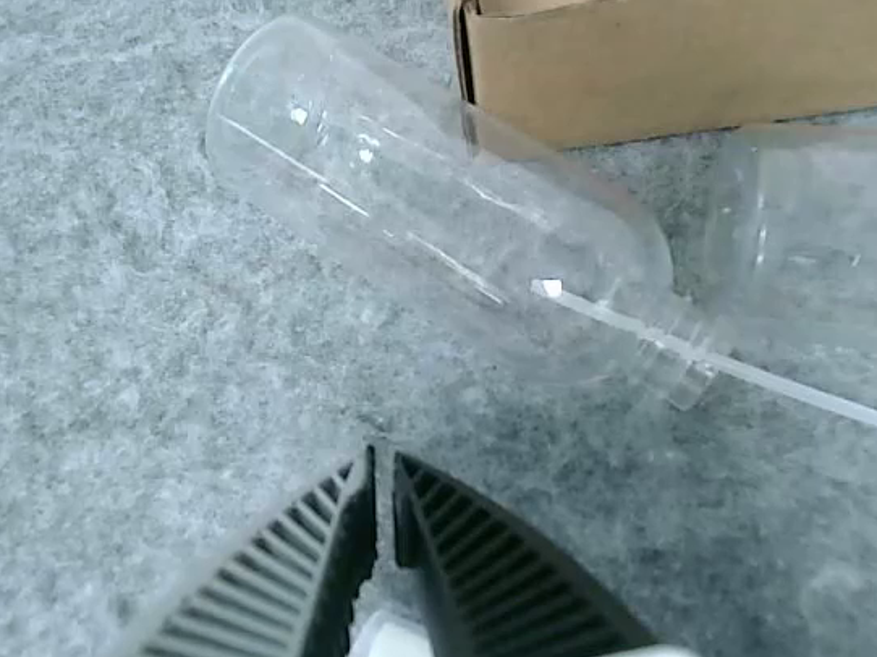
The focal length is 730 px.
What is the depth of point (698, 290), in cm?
16.0
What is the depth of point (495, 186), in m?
0.150
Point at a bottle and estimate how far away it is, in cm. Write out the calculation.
Position in the image: (468, 220)
Opposite edges: (420, 308), (519, 135)
Size in pixels = √((519 - 420)² + (308 - 135)²) = 199 px
True size ≈ 4.2 cm
Distance = focal length · true size / size in pixels = 730 · 4.2 / 199 = 15.4 cm
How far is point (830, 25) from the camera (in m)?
0.141
